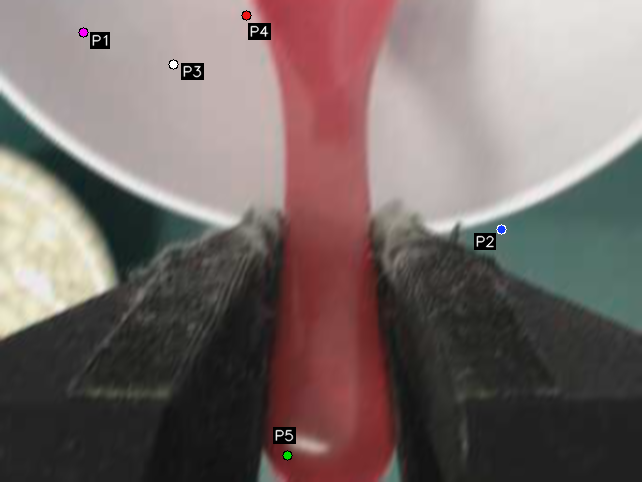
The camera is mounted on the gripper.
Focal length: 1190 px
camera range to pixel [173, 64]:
22.8 centimeters.
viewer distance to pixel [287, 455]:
15.3 centimeters.
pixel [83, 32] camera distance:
22.1 centimeters.
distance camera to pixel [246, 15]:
24.1 centimeters.
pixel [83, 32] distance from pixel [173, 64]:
1.8 centimeters.
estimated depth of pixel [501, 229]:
27.5 centimeters.
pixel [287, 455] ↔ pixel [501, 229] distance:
13.4 centimeters.
